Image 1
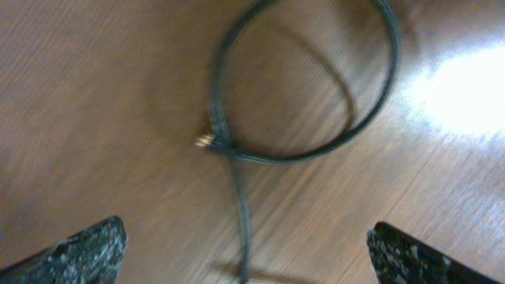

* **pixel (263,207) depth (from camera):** 200 mm
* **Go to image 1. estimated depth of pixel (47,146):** 183 mm
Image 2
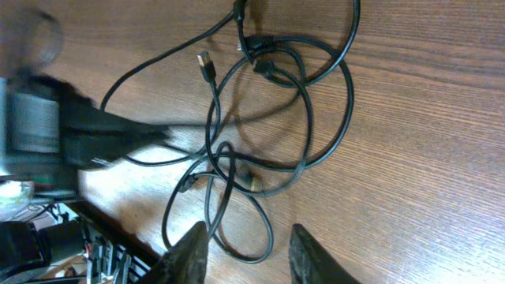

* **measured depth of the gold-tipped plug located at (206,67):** 292 mm
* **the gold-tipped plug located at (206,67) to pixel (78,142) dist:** 152 mm
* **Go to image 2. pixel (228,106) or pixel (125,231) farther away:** pixel (125,231)
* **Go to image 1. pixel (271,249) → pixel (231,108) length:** 116 mm
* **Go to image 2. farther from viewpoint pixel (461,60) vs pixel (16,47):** pixel (16,47)
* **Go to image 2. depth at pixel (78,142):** 199 mm
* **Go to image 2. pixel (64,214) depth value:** 505 mm
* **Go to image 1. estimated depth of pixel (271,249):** 204 mm
